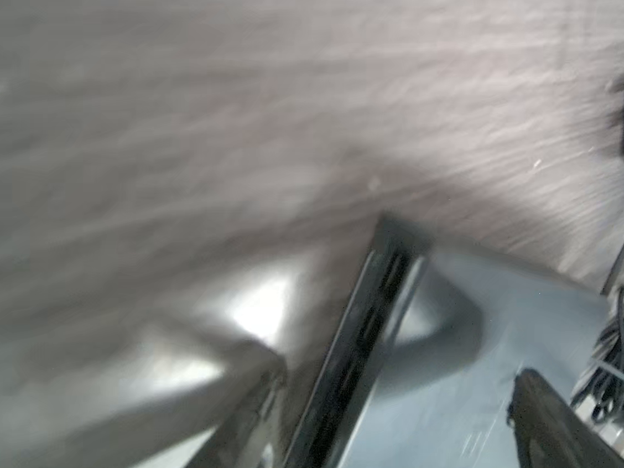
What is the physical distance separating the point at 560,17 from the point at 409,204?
74 mm

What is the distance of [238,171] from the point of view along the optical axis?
0.269ft

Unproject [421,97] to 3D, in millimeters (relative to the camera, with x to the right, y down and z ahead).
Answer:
(29, -33, 90)

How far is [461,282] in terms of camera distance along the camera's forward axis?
0.085 meters

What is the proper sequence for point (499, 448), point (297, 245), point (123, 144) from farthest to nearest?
point (499, 448) > point (297, 245) > point (123, 144)

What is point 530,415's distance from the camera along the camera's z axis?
0.080m

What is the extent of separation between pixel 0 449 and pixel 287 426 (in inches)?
2.27

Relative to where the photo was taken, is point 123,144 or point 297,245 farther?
point 297,245

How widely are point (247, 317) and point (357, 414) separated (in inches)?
1.29

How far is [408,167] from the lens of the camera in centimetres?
9.6

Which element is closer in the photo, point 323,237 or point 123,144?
point 123,144

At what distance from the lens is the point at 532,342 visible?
0.104 metres

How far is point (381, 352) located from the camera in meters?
0.085

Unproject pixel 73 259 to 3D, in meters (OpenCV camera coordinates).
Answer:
(-0.041, 0.003, 0.079)

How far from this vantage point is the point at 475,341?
9.4 cm

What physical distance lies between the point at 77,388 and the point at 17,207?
0.036 meters

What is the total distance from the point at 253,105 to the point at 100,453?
75 mm

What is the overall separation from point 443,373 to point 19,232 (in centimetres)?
8.9

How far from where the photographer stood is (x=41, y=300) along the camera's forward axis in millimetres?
80

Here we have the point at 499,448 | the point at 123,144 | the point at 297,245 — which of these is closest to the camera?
the point at 123,144

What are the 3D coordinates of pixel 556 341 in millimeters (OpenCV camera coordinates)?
(78, 33, 110)

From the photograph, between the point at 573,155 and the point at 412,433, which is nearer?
the point at 412,433

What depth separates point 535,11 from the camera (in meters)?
0.092
